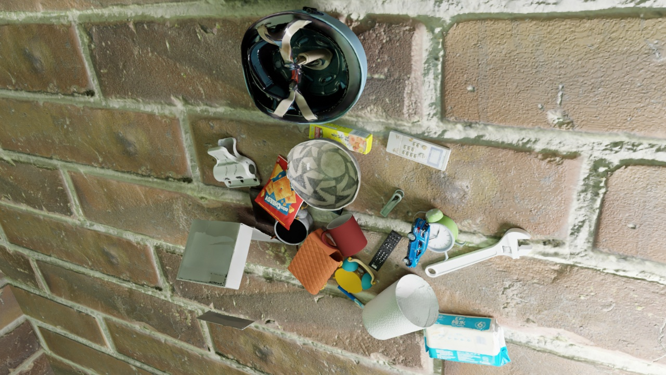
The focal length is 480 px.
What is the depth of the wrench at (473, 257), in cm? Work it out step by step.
Edges: (429, 277), (530, 235)
Actual size across the view ≈ 24.8 cm
Size in pixels = √((530 − 429)² + (277 − 235)²) = 109 px
Distance = focal length × actual size / size in pixels = 480 × 24.8 / 109 = 109.2 cm
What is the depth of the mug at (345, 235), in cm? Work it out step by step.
Edges: (333, 219), (355, 254)
Actual size across the view ≈ 10.3 cm
Size in pixels = √((355 − 333)² + (254 − 219)²) = 41 px
Distance = focal length × actual size / size in pixels = 480 × 10.3 / 41 = 120.6 cm
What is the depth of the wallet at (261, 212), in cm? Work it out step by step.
Edges: (251, 187), (268, 225)
Actual size across the view ≈ 11.5 cm
Size in pixels = √((268 − 251)² + (225 − 187)²) = 42 px
Distance = focal length × actual size / size in pixels = 480 × 11.5 / 42 = 131.4 cm
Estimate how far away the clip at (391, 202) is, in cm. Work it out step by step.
Edges: (402, 189), (382, 216)
Actual size across the view ≈ 7.6 cm
Size in pixels = √((402 − 382)² + (216 − 189)²) = 34 px
Distance = focal length × actual size / size in pixels = 480 × 7.6 / 34 = 107.3 cm
